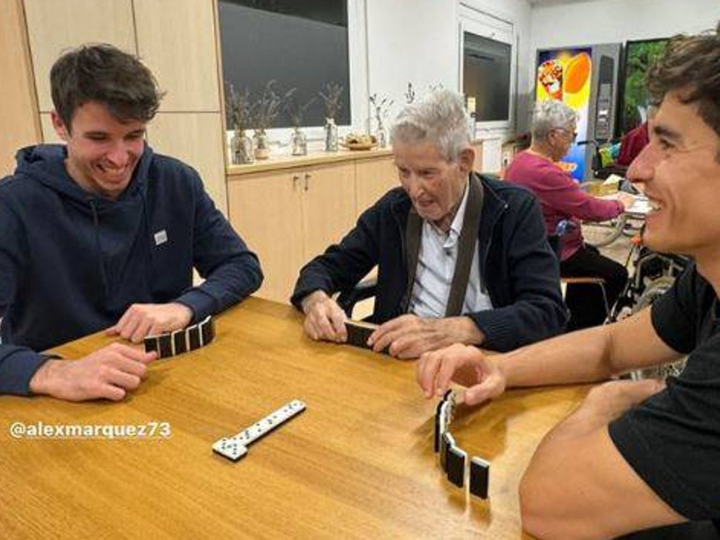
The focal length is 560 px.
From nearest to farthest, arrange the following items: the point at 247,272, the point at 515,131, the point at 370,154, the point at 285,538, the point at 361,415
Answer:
the point at 285,538
the point at 361,415
the point at 247,272
the point at 370,154
the point at 515,131

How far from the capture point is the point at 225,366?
1.19 meters

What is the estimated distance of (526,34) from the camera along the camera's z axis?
7989 mm

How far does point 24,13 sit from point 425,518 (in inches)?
101

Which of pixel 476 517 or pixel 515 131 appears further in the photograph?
pixel 515 131

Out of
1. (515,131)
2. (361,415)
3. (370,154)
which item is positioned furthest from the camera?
(515,131)

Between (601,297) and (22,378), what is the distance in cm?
295

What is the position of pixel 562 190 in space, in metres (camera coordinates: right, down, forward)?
(1.08, -0.42, 2.98)

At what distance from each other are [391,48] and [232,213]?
2762 mm

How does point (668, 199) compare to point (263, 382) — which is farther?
point (263, 382)

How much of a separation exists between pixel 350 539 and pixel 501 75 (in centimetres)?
773

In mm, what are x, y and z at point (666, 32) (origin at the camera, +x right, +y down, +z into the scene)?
(3926, -3044, 7176)

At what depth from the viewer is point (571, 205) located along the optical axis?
299 cm

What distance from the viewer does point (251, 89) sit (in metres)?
3.96

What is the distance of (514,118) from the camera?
8.14m

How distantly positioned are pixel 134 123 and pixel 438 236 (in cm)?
91

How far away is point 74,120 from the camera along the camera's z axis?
1429mm

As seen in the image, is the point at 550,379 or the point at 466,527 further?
the point at 550,379

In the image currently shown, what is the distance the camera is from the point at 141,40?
9.16 ft

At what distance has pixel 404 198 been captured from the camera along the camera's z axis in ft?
5.79

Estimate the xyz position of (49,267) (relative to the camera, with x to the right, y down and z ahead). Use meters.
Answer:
(-0.81, -0.01, 1.48)

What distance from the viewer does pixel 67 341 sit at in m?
1.55

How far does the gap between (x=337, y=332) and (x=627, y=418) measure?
0.73m
